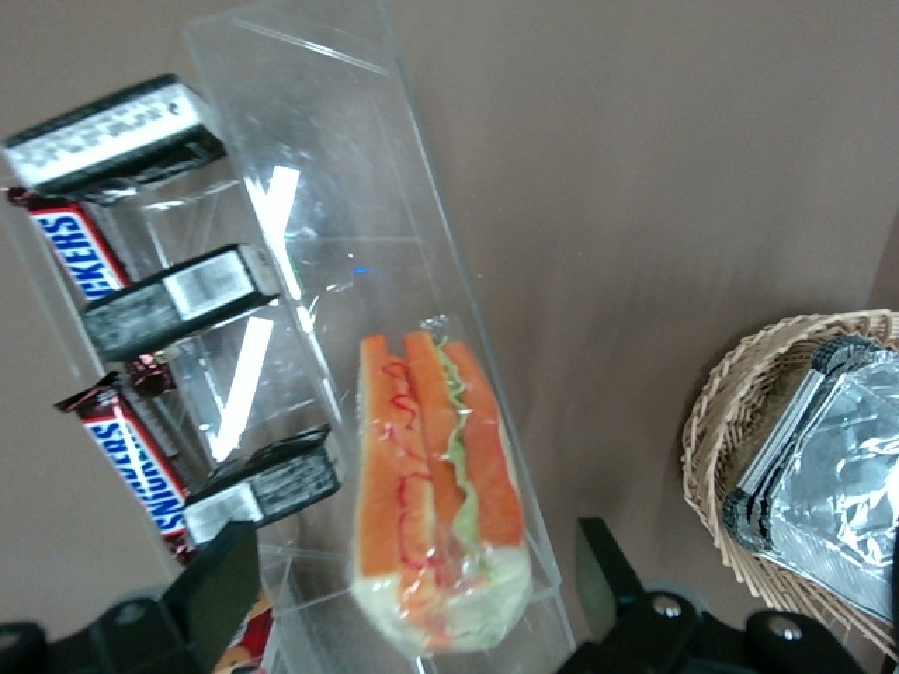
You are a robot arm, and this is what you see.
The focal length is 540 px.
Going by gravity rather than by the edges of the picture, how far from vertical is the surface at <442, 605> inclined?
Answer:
82°
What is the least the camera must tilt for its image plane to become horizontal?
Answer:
11°
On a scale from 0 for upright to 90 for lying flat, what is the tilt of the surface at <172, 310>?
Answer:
87°
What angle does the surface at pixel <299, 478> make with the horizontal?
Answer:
5°
